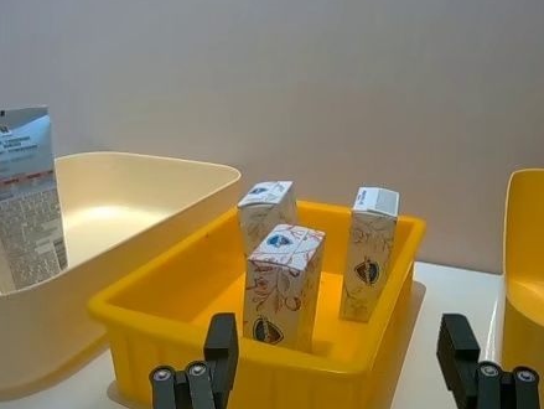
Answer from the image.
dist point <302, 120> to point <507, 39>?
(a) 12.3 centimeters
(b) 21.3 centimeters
(b)
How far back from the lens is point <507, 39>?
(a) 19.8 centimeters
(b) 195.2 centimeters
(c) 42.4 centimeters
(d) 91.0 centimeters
(c)
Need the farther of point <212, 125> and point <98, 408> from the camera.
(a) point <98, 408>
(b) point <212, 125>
(b)
